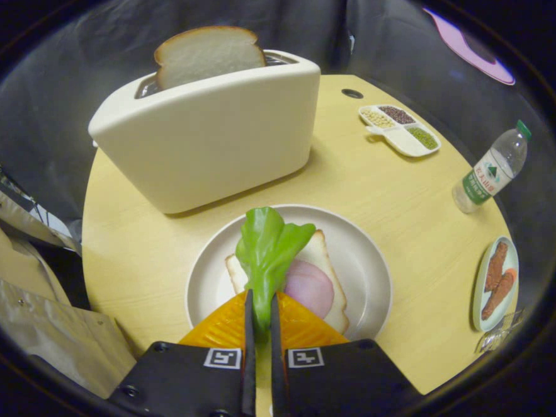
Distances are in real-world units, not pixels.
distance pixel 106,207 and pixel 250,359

Approx. 33.4 centimeters

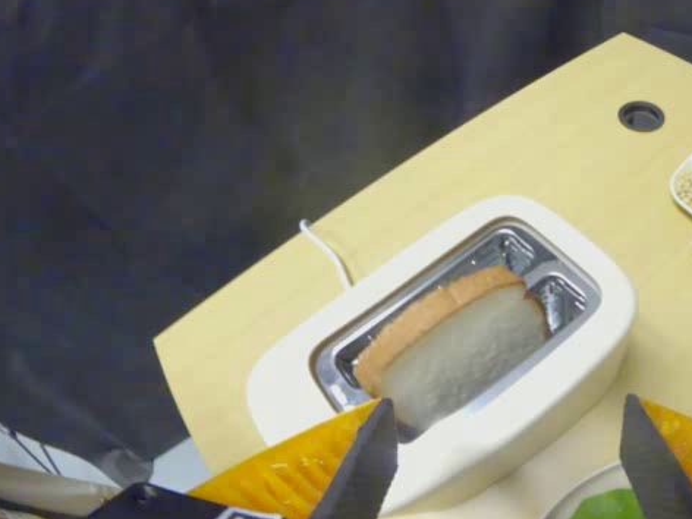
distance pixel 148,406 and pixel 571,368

Approx. 126.1 centimeters

